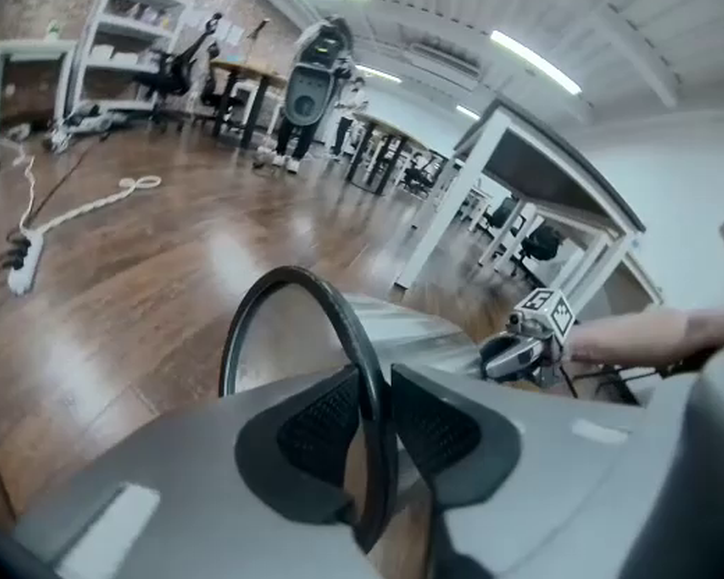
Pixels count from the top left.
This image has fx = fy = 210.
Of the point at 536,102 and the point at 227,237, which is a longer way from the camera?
the point at 536,102
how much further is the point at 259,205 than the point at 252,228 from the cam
approx. 0.159 meters
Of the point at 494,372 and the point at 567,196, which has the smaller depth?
the point at 494,372
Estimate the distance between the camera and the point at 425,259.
approx. 0.714 meters
